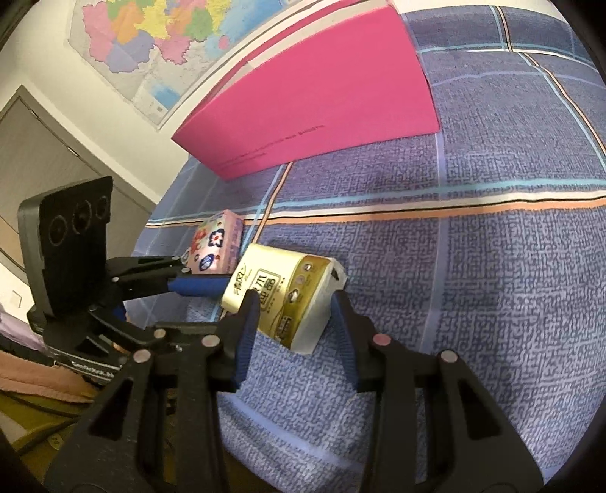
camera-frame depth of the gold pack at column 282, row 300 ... 122 millimeters.
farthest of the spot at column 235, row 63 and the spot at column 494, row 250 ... The spot at column 235, row 63.
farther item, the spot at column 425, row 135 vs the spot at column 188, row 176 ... The spot at column 188, row 176.
